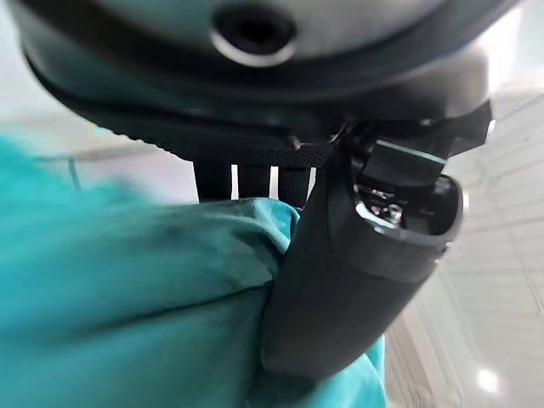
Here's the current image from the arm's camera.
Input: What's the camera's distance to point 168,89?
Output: 51 mm
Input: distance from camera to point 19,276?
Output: 80 mm
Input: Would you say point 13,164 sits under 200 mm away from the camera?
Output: yep
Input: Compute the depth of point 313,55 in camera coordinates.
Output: 46 mm
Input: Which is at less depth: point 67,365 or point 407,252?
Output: point 407,252
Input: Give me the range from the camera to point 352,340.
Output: 77 mm
